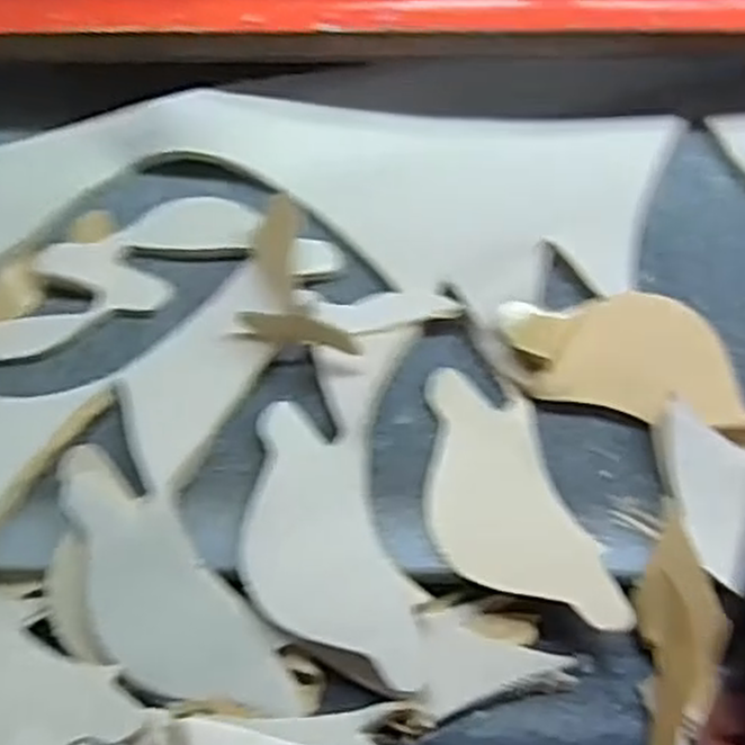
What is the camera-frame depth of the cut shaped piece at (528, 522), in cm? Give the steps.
Edge pixels: (460, 374), (589, 625)
Physical size across the view ≈ 15.3 cm
Size in the image = √((589 − 460)² + (625 − 374)²) = 282 px
Focal length ≈ 900 px
Depth = focal length × physical size ÷ size in the image = 900 × 15.3 ÷ 282 = 48.8 cm
